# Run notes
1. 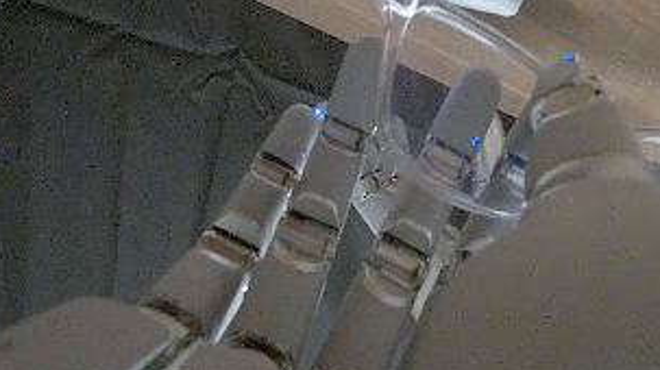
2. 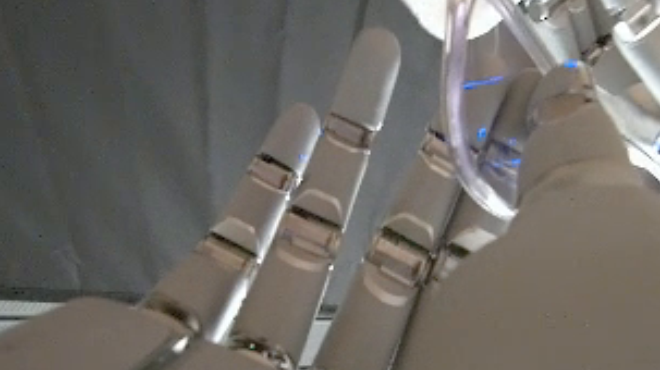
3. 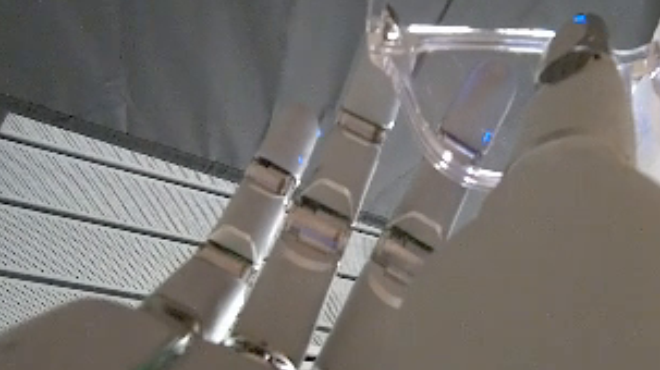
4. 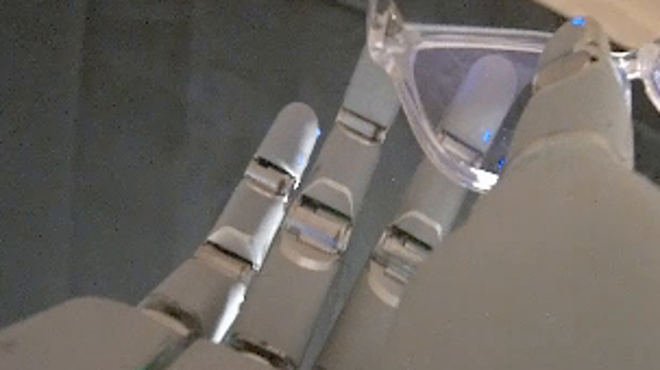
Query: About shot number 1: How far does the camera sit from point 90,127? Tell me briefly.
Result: 56.2cm from the camera.
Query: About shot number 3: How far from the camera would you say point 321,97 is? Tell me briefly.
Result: About 71.8cm.
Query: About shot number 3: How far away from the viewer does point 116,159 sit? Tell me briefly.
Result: That's 160.6cm.
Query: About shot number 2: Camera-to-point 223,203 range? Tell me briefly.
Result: Close to 75.6cm.
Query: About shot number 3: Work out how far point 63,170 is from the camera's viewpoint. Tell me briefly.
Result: Somewhere near 154.0cm.
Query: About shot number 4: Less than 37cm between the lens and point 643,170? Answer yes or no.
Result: No
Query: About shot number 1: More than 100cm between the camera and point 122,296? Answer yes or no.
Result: No
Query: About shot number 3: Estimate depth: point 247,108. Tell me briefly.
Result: I'd estimate 74.8cm.
